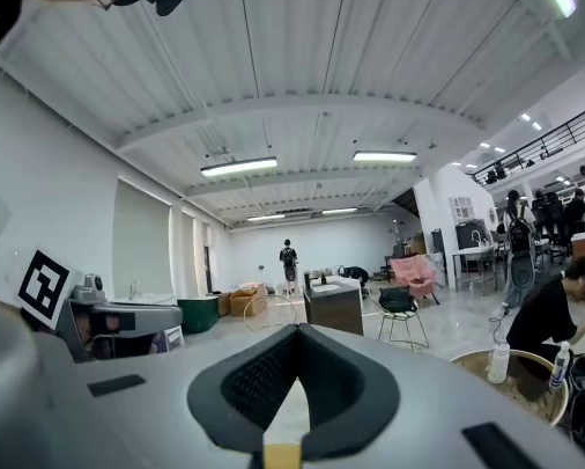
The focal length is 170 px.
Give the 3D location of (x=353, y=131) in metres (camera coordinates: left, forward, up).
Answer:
(-0.921, 2.400, 1.599)

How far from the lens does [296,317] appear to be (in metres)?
2.99

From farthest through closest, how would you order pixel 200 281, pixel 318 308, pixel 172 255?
pixel 200 281 > pixel 172 255 > pixel 318 308

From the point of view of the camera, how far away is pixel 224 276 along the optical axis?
4.63 meters

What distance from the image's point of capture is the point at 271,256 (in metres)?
4.81

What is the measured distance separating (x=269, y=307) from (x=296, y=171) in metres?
3.26

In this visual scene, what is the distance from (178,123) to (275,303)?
4294mm

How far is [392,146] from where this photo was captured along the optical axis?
2.78 metres

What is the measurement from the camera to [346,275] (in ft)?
14.10

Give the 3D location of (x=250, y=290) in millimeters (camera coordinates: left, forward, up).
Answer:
(939, 3698, -1221)

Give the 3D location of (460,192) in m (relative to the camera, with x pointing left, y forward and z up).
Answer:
(-4.198, 3.266, 1.095)

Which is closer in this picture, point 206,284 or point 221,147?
point 221,147

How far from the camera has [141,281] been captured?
219.2 cm

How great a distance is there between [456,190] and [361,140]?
298.4cm

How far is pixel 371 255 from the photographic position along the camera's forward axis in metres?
4.78

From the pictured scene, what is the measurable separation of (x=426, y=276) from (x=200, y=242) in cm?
507.5

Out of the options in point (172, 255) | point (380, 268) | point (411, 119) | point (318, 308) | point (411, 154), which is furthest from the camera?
point (380, 268)

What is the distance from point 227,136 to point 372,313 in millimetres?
3608

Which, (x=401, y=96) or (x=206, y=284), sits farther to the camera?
(x=206, y=284)

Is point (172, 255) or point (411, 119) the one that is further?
point (172, 255)

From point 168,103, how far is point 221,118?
67.1 centimetres

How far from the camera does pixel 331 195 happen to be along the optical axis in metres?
4.68

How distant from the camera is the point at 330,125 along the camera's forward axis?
227.8cm
